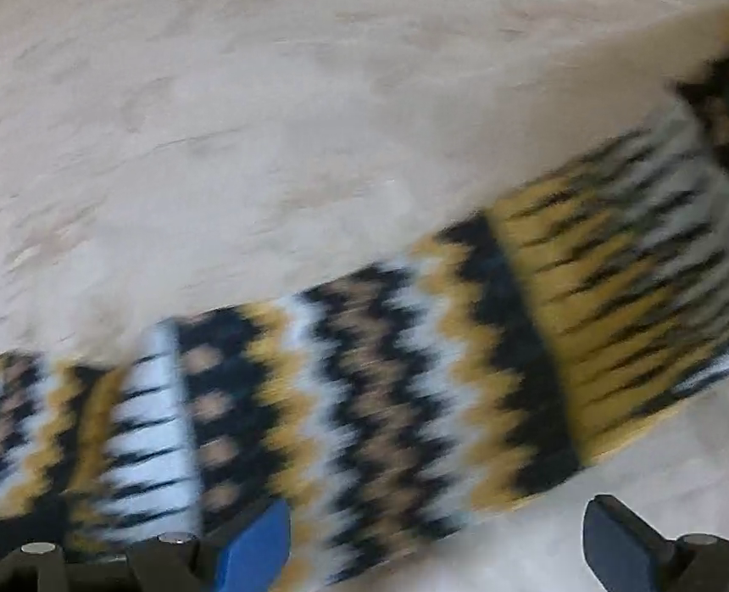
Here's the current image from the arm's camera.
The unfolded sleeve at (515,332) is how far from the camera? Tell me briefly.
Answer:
About 7.7in from the camera.
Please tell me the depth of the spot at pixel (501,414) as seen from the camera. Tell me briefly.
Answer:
Maybe 7.2in.
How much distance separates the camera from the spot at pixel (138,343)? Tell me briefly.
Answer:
9.9in from the camera.
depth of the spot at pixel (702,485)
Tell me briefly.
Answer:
It's about 5.7in away.
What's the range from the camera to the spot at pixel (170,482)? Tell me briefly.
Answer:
I'd say 8.4in.
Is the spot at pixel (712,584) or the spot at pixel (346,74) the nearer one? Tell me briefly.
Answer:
The spot at pixel (712,584).
